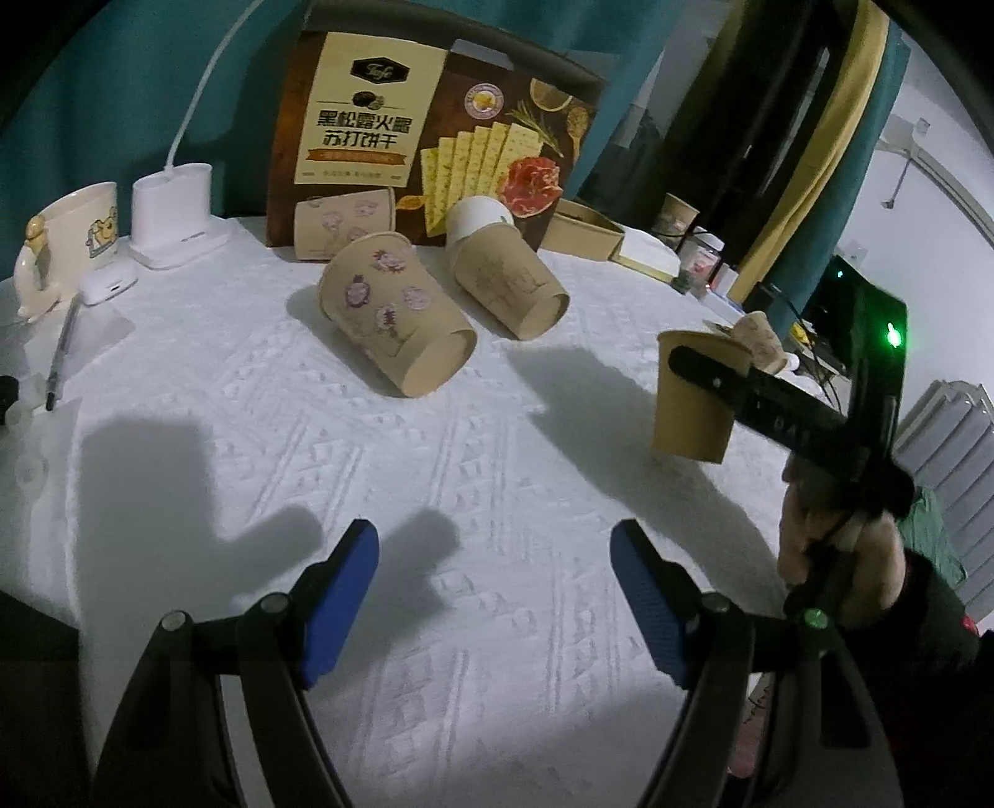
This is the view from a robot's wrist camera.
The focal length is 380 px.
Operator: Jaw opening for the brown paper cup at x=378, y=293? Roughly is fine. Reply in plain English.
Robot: Around 6 centimeters across.
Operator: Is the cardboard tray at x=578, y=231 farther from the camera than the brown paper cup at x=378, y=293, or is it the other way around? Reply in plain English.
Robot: Farther: the cardboard tray
